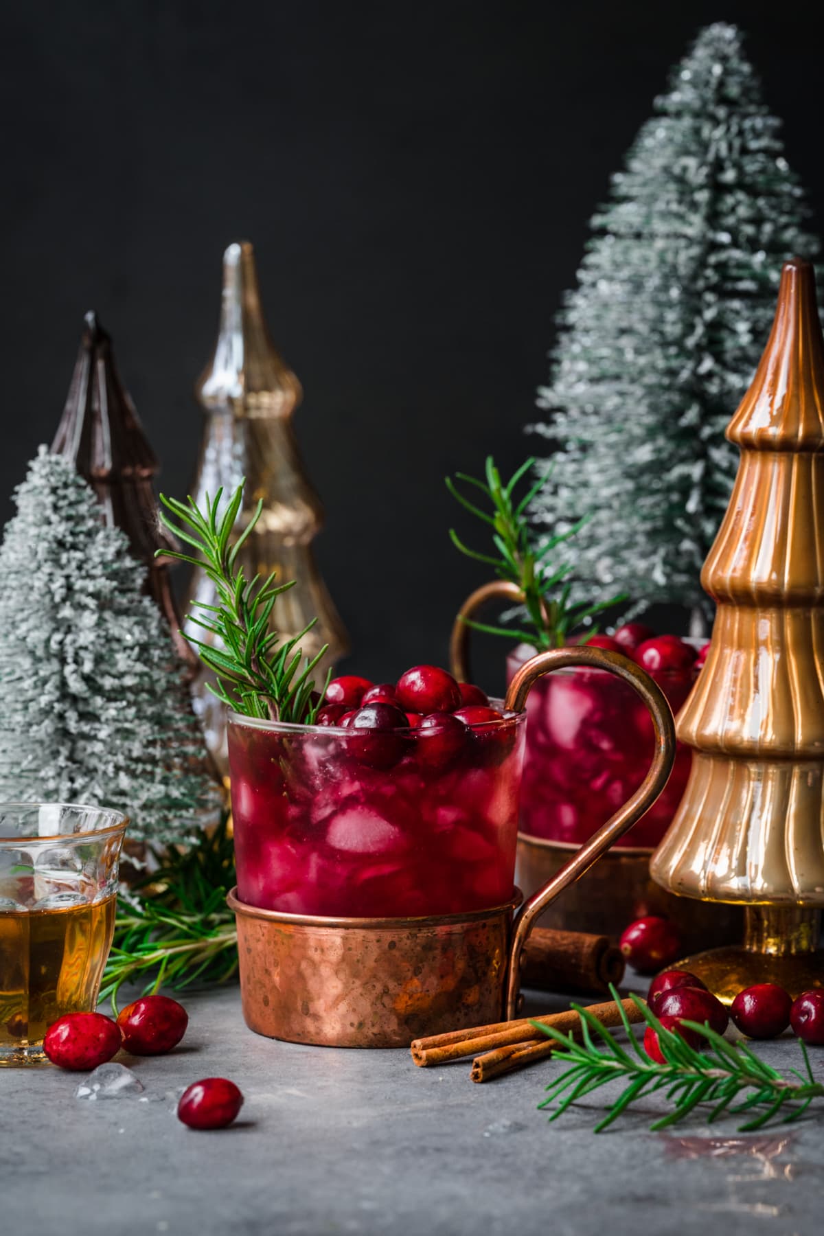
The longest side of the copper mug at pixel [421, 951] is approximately 15.1 centimetres.
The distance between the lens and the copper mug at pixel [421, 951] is 74.1 centimetres.
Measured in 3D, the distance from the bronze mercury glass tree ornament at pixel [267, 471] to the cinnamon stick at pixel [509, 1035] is 36.6 centimetres.
